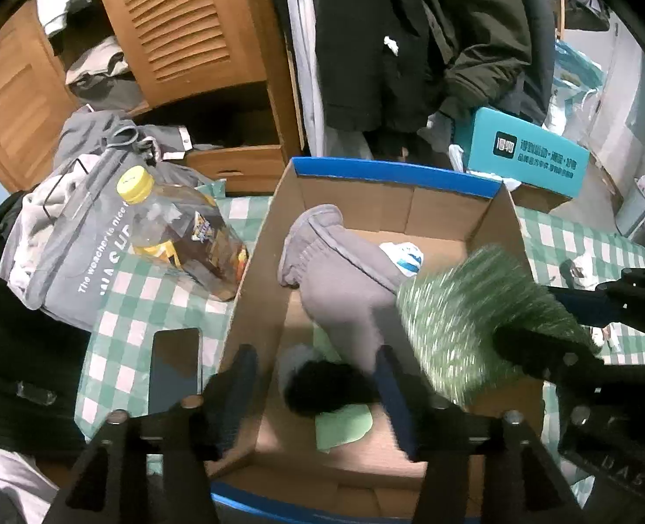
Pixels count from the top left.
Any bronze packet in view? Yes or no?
No

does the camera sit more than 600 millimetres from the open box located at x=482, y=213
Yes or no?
No

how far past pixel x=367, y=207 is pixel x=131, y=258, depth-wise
55 millimetres

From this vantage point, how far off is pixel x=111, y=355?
279 millimetres

